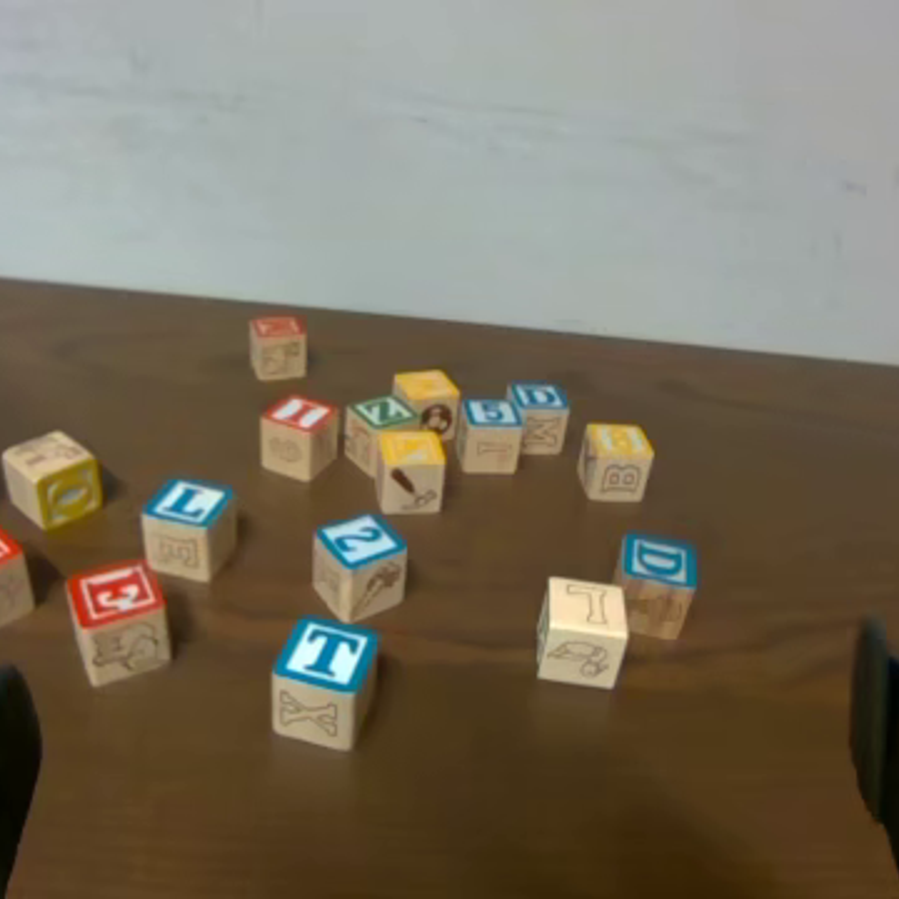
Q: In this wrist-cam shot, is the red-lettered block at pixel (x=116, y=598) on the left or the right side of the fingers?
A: Left.
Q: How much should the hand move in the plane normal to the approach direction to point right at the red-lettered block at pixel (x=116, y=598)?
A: Left by 119 millimetres, then down by 103 millimetres.
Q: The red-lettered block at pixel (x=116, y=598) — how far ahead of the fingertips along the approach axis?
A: 174 millimetres.
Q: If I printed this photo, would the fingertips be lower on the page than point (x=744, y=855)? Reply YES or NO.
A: NO.
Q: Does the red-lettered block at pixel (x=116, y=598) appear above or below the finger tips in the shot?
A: Above.
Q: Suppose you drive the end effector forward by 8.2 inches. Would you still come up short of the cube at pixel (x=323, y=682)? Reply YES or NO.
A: NO.
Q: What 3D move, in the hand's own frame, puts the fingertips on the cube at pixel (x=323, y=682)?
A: Left by 40 millimetres, then down by 114 millimetres, then forward by 142 millimetres.
